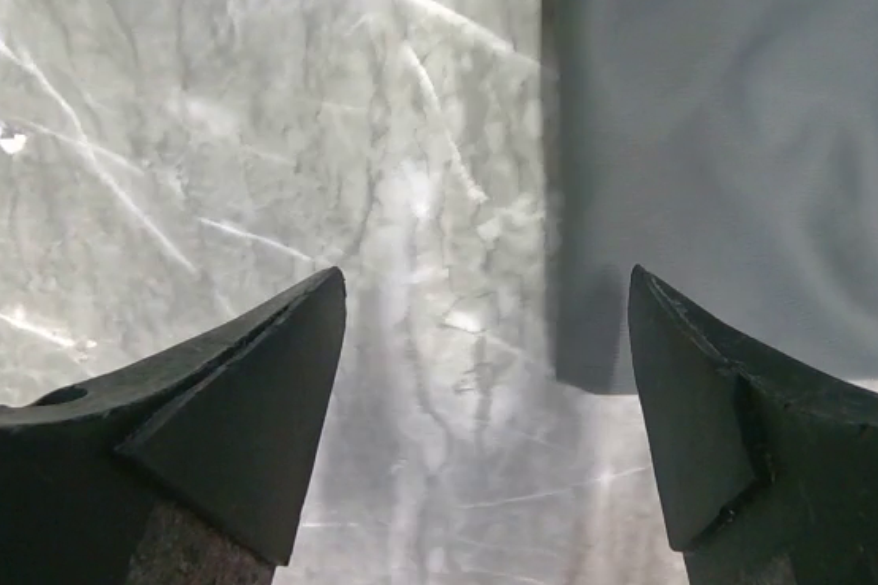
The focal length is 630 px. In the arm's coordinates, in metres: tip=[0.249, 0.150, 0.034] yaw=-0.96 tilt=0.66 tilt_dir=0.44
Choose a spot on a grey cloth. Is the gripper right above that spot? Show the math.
Grey cloth: at (786, 37)
Going straight down, the gripper lands at: (474, 252)
Error right in the picture ≈ 0.087 m
Error up in the picture ≈ 0.058 m
Picture right, in the arm's axes = (cos(yaw), sin(yaw)) = (cos(-0.96), sin(-0.96)) = (0.574, -0.819)
Picture up, in the arm's axes = (-sin(yaw), cos(yaw)) = (0.819, 0.574)
Move = error right · picture right + error up · picture up = 0.087 · (0.574, -0.819) + 0.058 · (0.819, 0.574) = (0.097, -0.038) m
Target = tip + move = (0.249, 0.150) + (0.097, -0.038) = (0.346, 0.112) m
Length of the move = √(0.097² + (-0.038)²) = 0.104 m
Lined up (within 0.02 m)? 0.104 ≥ 0.02, so no
